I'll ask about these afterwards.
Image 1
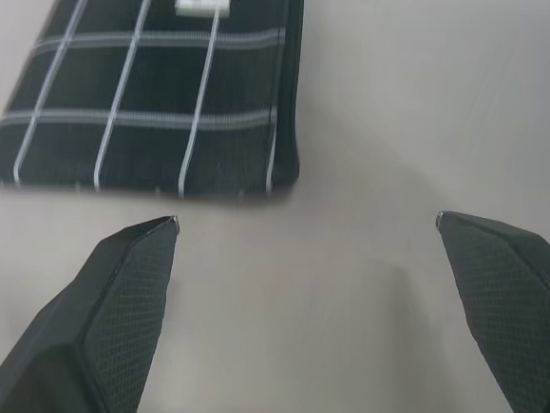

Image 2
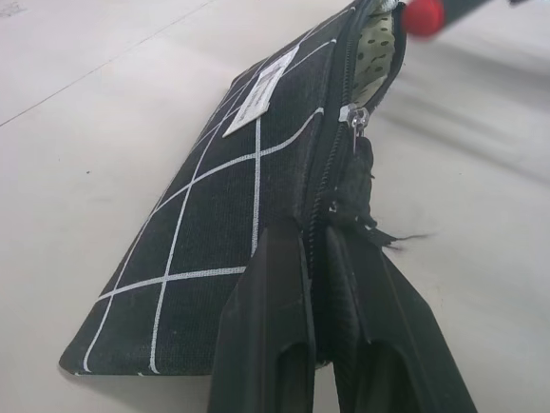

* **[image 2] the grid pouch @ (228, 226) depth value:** 12.5 cm
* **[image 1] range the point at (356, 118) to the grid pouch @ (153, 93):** 8.1 cm
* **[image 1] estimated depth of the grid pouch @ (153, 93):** 15.0 cm
